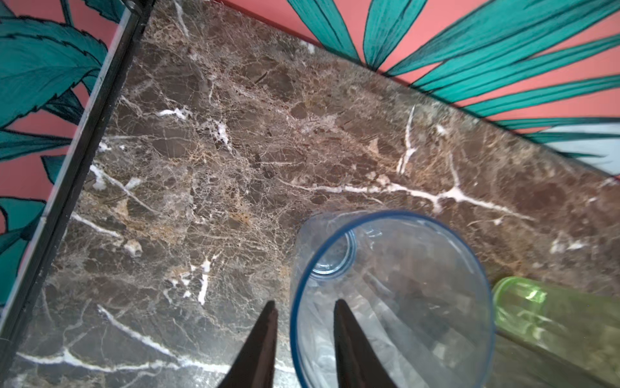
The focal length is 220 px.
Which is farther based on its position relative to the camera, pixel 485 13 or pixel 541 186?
pixel 541 186

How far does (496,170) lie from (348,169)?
174mm

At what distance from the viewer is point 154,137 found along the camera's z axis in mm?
209

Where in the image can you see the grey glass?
(402, 285)

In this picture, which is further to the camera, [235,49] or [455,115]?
[455,115]

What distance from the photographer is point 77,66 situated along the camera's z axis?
0.734 ft

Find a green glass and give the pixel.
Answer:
(537, 312)

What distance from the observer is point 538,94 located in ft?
0.686

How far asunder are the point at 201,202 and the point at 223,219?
26 mm

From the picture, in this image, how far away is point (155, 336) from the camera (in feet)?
0.664

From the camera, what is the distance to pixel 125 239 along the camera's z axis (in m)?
0.203

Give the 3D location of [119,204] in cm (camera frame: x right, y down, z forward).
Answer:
(-17.2, 1.5, 20.3)

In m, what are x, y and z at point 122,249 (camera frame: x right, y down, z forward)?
(-0.168, 0.054, 0.202)

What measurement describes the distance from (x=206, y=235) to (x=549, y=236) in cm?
38.0

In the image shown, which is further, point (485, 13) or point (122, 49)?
point (122, 49)

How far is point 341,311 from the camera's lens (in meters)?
0.084

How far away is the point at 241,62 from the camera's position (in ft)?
0.725

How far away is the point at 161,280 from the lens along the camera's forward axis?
0.673 feet
